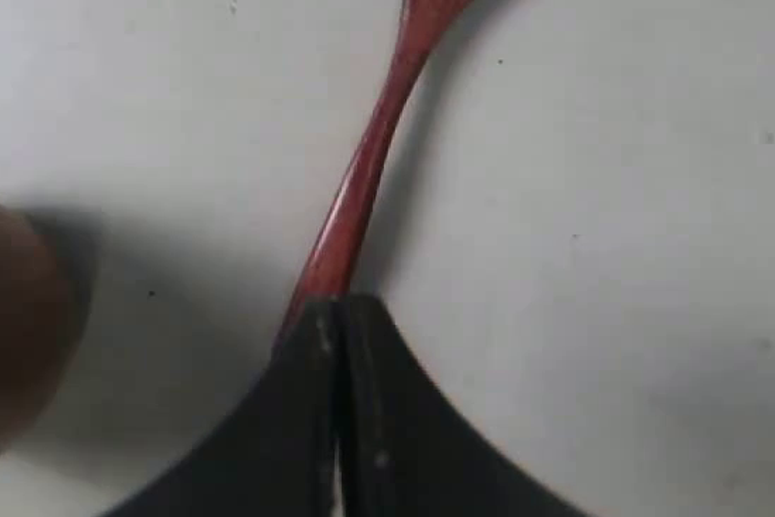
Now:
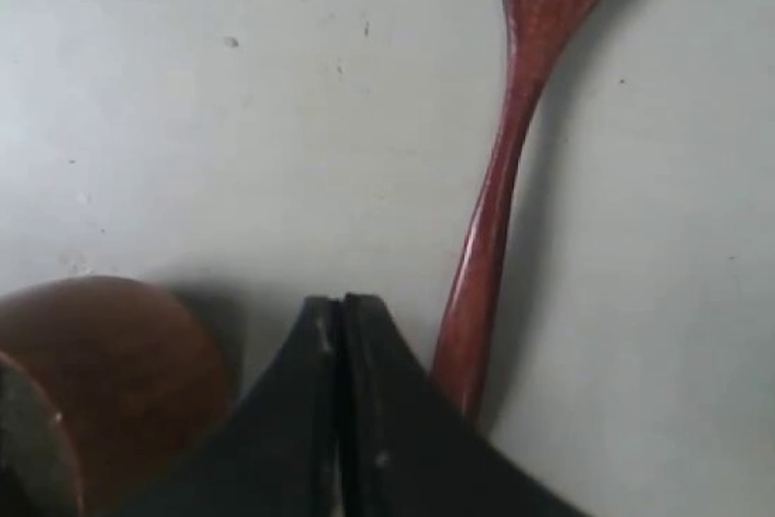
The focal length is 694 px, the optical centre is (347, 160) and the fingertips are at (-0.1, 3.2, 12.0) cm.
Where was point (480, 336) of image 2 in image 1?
[337, 286]
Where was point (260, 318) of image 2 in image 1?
[117, 252]
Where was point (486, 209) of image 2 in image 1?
[360, 166]
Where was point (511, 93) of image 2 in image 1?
[398, 57]
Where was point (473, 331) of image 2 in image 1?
[331, 280]
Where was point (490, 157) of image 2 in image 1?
[370, 116]
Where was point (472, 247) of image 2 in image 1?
[341, 202]
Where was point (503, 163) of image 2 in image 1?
[382, 123]
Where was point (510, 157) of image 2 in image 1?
[389, 119]
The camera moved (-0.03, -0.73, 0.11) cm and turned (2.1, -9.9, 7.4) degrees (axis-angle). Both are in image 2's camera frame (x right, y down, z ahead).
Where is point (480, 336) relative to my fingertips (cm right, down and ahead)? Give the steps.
Match in image 1: (337, 286)
Lens distortion: small
Corrected for the turn = (337, 286) rotated by (-2.1, 9.9, -7.4) degrees = (476, 307)
Parallax in y = 307 - 336 = -29 px
Pixels from centre = 307 - 160 = 147 px
Depth = (focal length × move down - pixels from centre × move ahead) / parallax = (694 × (-0.73) - 147 × 0.11) / (-29) = (-506.62 - 16.17) / (-29) = -522.79 / (-29) = 18.0 cm
Right of the camera = (x - centre x) × depth / focal length = (480 - 347) × 18.0 / 694 = 3.4 cm
Down from the camera = (y - centre y) × depth / focal length = (336 - 160) × 18.0 / 694 = 4.6 cm
From the fingertips = (right, down, depth) - fingertips = (3.4, 4.6, 18.0) - (-0.1, 3.2, 12.0) = (3.5, 1.4, 6.0) cm
Would the fingertips close on that exact spot? no
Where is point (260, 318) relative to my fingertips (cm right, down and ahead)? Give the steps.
Match in image 1: (117, 252)
Lens distortion: small
Corrected for the turn = (117, 252) rotated by (-2.1, 9.9, -7.4) degrees = (257, 294)
Parallax in y = 294 - 318 = -24 px
Pixels from centre = 294 - 160 = 134 px
Depth = (focal length × move down - pixels from centre × move ahead) / parallax = (694 × (-0.73) - 134 × 0.11) / (-24) = (-506.62 - 14.74) / (-24) = -521.36 / (-24) = 21.7 cm
Right of the camera = (x - centre x) × depth / focal length = (260 - 347) × 21.7 / 694 = -2.7 cm
Down from the camera = (y - centre y) × depth / focal length = (318 - 160) × 21.7 / 694 = 4.9 cm
From the fingertips = (right, down, depth) - fingertips = (-2.7, 4.9, 21.7) - (-0.1, 3.2, 12.0) = (-2.6, 1.7, 9.7) cm
Would the fingertips close on that exact spot? no
